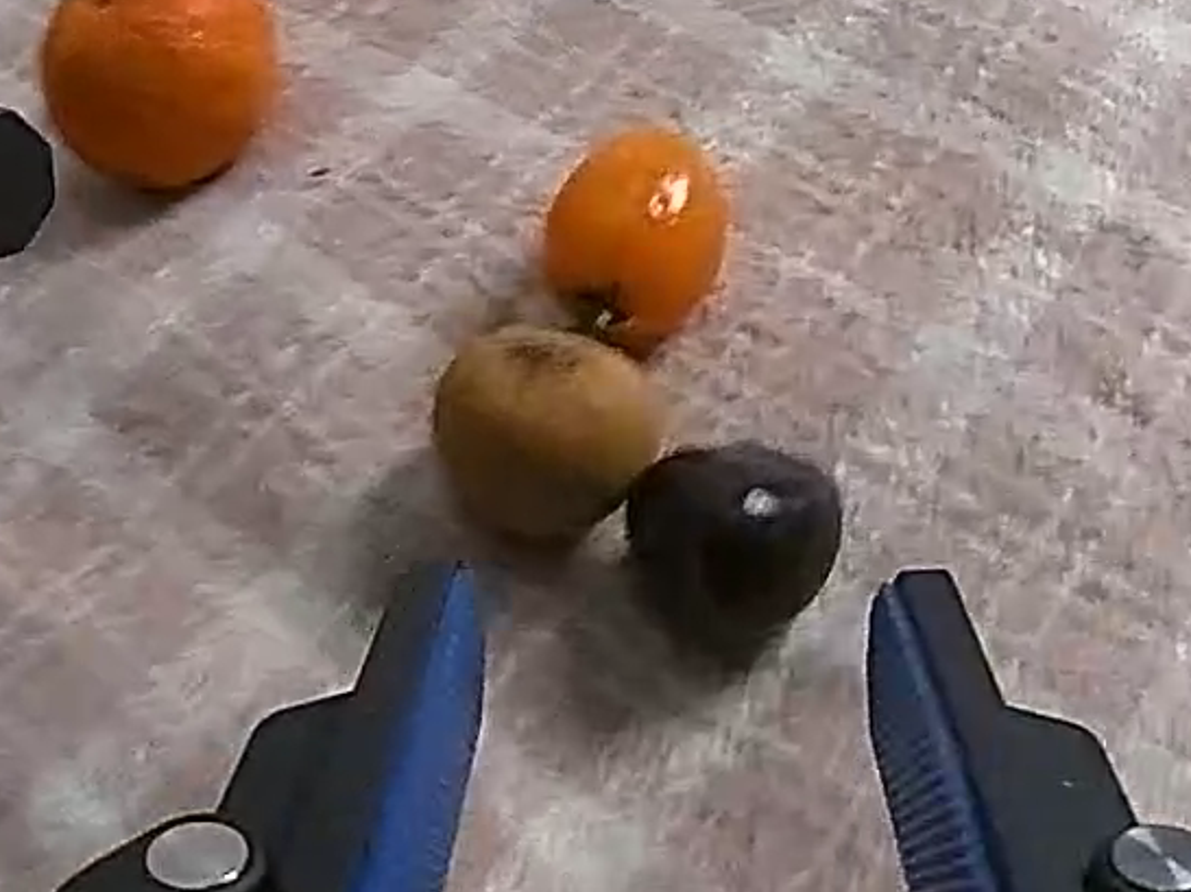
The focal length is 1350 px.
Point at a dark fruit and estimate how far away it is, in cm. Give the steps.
Position in the image: (731, 535)
Edges: (629, 550), (838, 550)
Size in pixels = 838 − 629 = 209 px
Actual size ≈ 2.4 cm
Distance = focal length × actual size / size in pixels = 1350 × 2.4 / 209 = 15.5 cm
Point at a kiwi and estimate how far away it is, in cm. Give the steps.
Position in the image: (548, 426)
Edges: (432, 435), (662, 435)
Size in pixels = 662 − 432 = 230 px
Actual size ≈ 2.8 cm
Distance = focal length × actual size / size in pixels = 1350 × 2.8 / 230 = 16.4 cm
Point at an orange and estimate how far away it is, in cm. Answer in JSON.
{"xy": [162, 42], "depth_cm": 19.2}
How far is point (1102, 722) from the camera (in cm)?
14.3
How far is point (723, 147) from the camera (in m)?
0.204
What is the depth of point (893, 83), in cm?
21.0
